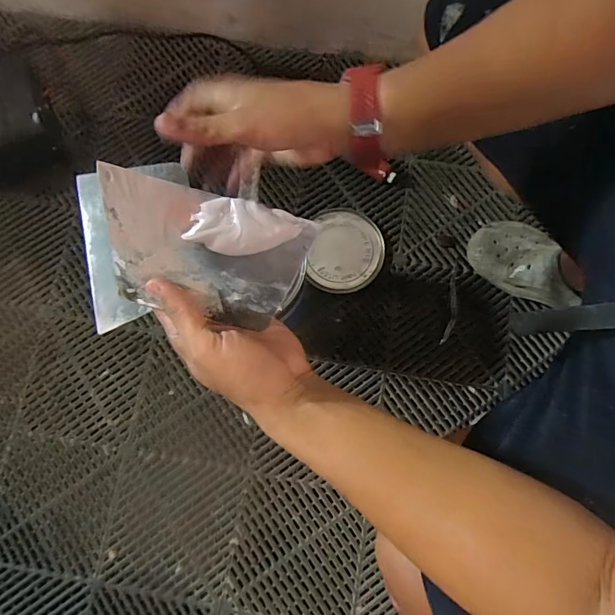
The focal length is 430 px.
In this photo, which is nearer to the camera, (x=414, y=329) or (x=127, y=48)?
(x=414, y=329)

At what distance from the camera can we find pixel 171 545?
66.5cm

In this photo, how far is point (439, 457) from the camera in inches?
11.56

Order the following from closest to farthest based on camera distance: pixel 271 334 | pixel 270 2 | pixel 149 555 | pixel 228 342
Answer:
1. pixel 228 342
2. pixel 271 334
3. pixel 149 555
4. pixel 270 2

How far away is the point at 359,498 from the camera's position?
0.294 m

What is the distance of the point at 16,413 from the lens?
2.367 ft

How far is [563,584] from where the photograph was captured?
9.65 inches

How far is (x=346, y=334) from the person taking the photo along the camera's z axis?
74.3 centimetres

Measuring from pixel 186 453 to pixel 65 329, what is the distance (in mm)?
303

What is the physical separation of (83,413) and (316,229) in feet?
2.014

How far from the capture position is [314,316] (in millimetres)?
744

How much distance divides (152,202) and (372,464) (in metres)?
0.231

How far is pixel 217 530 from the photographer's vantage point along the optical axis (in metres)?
0.673

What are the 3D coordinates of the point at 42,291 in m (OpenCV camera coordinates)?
(-0.468, -0.028, 0.753)

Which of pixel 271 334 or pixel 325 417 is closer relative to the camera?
pixel 325 417

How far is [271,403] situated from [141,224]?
156 mm

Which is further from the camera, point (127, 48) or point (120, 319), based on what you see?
point (127, 48)

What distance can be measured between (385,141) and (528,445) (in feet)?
0.922

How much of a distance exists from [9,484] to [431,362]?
72.4 cm

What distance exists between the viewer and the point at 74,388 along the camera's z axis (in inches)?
28.48

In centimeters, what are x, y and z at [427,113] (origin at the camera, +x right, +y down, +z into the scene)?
(9.0, -14.5, 31.9)

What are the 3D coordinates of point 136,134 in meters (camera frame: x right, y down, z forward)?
(-0.329, -0.331, 0.816)

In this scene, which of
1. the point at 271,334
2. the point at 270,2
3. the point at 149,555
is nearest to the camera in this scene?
the point at 271,334
